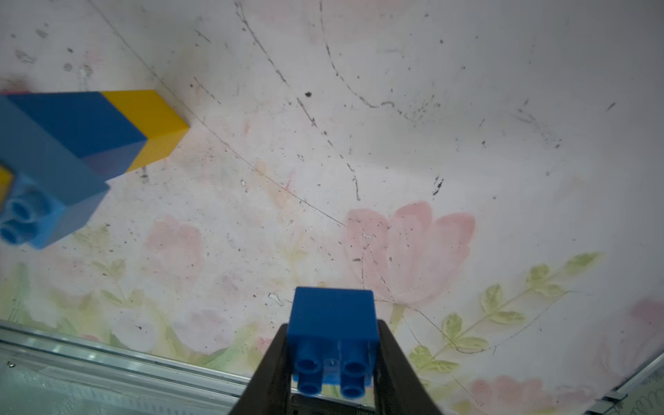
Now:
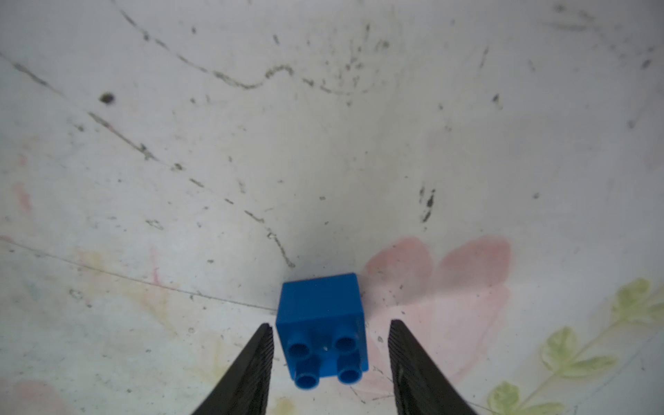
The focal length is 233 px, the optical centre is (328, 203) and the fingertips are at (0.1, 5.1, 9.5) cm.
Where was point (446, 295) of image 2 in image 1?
[434, 241]
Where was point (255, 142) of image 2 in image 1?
[365, 131]
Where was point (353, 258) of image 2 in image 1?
[392, 204]
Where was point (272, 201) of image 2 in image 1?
[362, 162]
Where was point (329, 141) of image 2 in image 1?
[399, 141]
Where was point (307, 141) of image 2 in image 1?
[389, 138]
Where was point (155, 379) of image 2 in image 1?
[257, 246]
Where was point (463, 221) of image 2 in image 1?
[454, 200]
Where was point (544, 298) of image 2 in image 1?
[489, 260]
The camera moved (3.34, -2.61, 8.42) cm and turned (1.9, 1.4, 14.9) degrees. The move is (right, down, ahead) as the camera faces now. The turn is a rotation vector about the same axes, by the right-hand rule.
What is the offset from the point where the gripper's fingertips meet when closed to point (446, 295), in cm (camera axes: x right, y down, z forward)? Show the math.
Same point in image 1: (434, 241)
Lens distortion: small
Without the rotation = (434, 241) rotated by (-1.9, -1.4, -14.9) degrees = (435, 221)
Parallax in y = 221 - 295 = -74 px
Pixels from centre = 221 - 203 = 18 px
Depth = (focal length · move down - pixels from centre · move ahead) / parallax = (233 · (-2.61) - 18 · 8.42) / (-74) = (-608.13 - 151.56) / (-74) = -759.69 / (-74) = 10.3 cm
Right of the camera ≈ 5.2 cm
Down from the camera ≈ 3.8 cm
Offset = (right, down, depth) - fingertips = (5.2, 3.8, 10.3) - (0.1, 5.1, 9.5) = (5.1, -1.3, 0.8) cm
Is that point where the fingertips would close? no
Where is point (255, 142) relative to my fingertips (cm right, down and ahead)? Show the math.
Same point in image 1: (365, 131)
Lens distortion: small
Without the rotation = (365, 131) rotated by (-1.9, -1.4, -14.9) degrees = (340, 133)
Parallax in x = 340 - 255 = 85 px
Pixels from centre = 340 - 328 = 12 px
Depth = (focal length · move right - pixels from centre · move ahead) / parallax = (233 · 3.34 - 12 · 8.42) / 85 = (778.22 - 101.04) / 85 = 677.18 / 85 = 8.0 cm
Right of the camera ≈ -2.5 cm
Down from the camera ≈ -1.9 cm
Offset = (right, down, depth) - fingertips = (-2.5, -1.9, 8.0) - (0.1, 5.1, 9.5) = (-2.6, -7.0, -1.5) cm
Is that point where the fingertips would close? no
